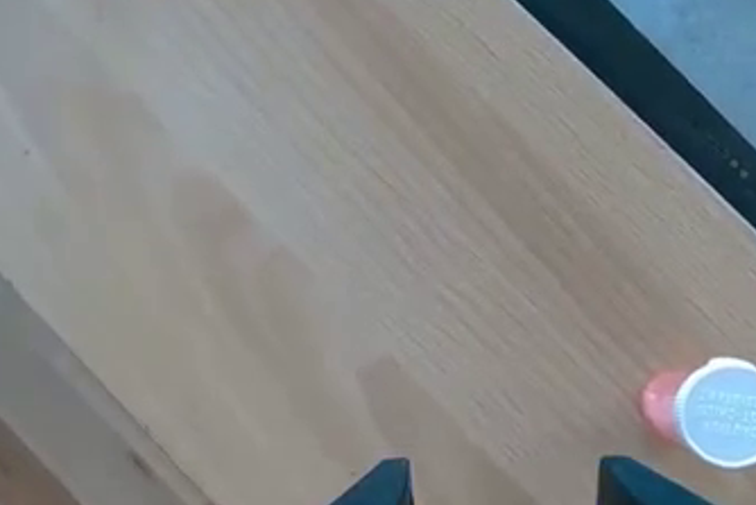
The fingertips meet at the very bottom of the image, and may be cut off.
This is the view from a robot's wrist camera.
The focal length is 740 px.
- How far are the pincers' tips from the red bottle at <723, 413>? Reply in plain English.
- From the fingertips, the distance to the red bottle at <723, 413> comes to 93 mm.
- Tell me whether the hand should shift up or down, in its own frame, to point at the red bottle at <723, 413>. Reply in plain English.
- In the end effector's frame, the vertical direction toward the red bottle at <723, 413> is down.
